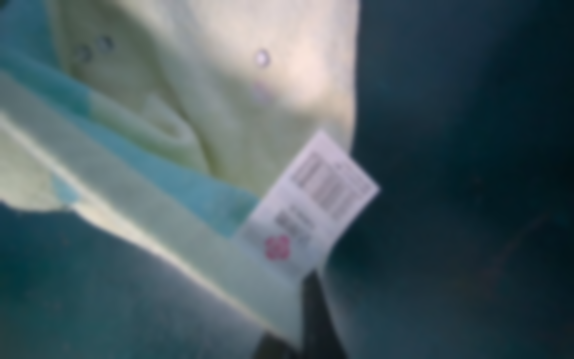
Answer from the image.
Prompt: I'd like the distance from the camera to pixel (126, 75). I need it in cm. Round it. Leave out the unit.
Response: 13

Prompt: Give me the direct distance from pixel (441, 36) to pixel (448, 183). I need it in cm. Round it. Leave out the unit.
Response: 8

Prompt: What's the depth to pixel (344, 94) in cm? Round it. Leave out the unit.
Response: 12

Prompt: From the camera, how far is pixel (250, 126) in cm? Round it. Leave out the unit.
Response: 13

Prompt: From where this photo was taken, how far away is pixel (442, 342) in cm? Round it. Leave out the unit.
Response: 12

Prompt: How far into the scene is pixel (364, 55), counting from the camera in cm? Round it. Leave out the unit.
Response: 13

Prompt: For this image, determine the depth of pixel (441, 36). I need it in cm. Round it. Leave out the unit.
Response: 12

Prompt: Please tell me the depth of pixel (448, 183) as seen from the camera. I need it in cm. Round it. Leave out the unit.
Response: 12

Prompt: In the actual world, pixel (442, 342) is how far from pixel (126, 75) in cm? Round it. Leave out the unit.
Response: 24

